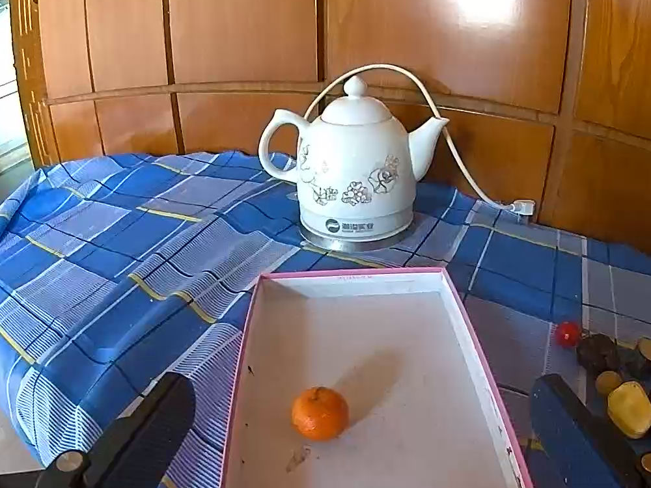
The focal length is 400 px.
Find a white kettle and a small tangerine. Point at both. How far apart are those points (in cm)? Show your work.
White kettle: pixel (355, 169), depth ≈ 43.0 cm
Small tangerine: pixel (320, 413), depth ≈ 24.6 cm
Offset across the image ≈ 19.9 cm
Depth offset = 43.0 - 24.6 = 18.4 cm
Distance = √(offset across the image² + depth offset²) = √(19.9² + 18.4²) = 27.1 cm
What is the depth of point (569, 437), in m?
0.08
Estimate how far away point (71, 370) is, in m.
0.29
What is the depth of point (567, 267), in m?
0.46
